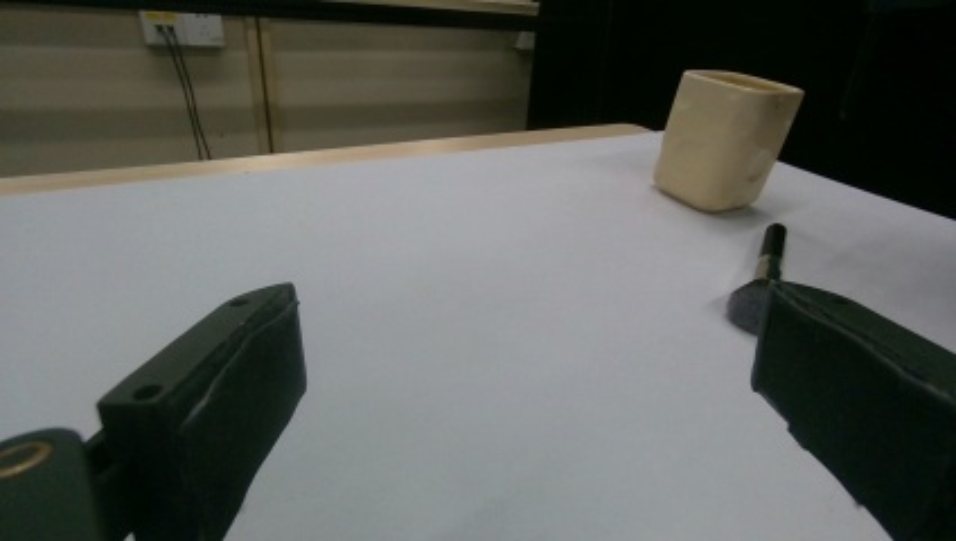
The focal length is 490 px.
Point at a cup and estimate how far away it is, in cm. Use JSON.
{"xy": [729, 138], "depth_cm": 40.3}
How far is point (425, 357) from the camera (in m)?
0.241
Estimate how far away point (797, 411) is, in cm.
8.2
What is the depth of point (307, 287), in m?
0.279
